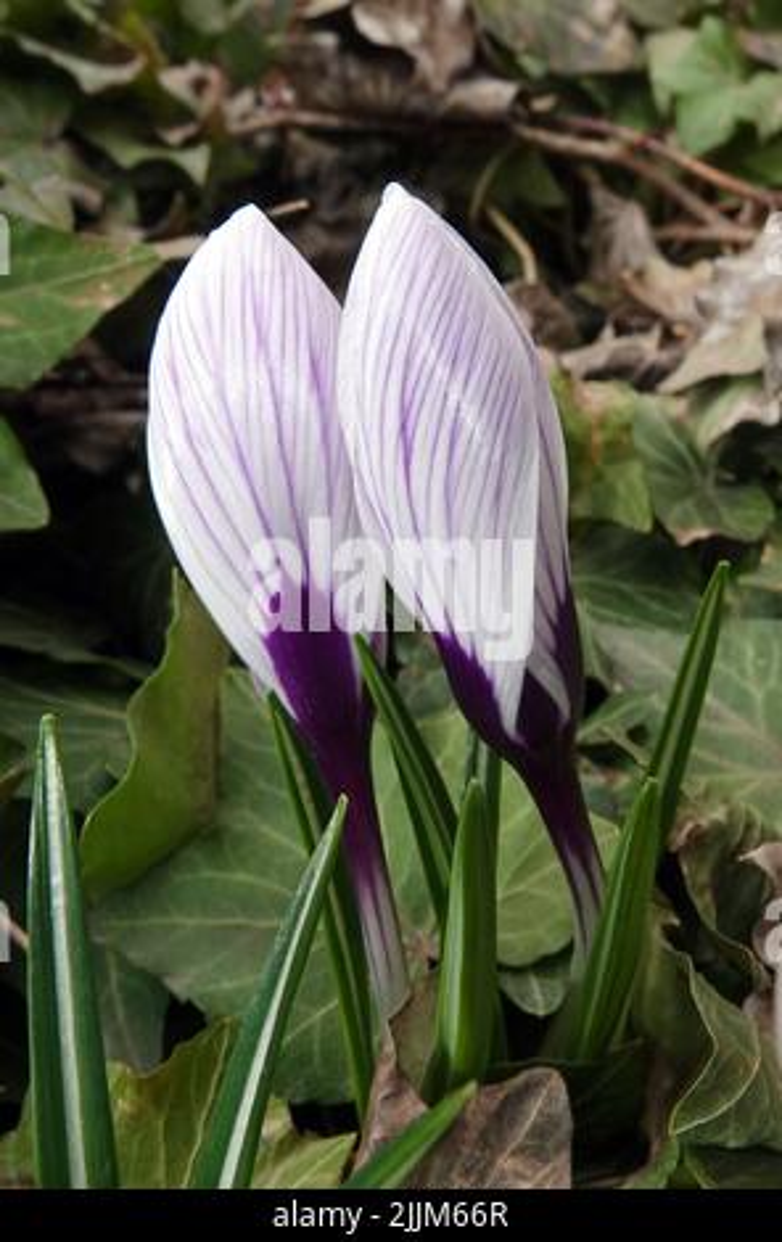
Could you tell me whether the white petal seen at (x=450, y=424) would fit into a gap 1.9 inches wide? Answer yes or no. yes
Before I go further, how long is the white petal seen at (x=450, y=424)? In inches, please. Roughly is fine. around 2 inches
Is it the dried brown leaf seen at (x=505, y=1140) or the ivy leaf seen at (x=162, y=757) that's closer to the camera? the dried brown leaf
Looking at this photo, what's the depth of the narrow green leaf seen at (x=64, y=1002)? In inches, please. Roughly is fine. around 13 inches
What depth does the camera see the white petal seen at (x=450, y=424) at? In inches, please. Roughly is fine. around 13 inches
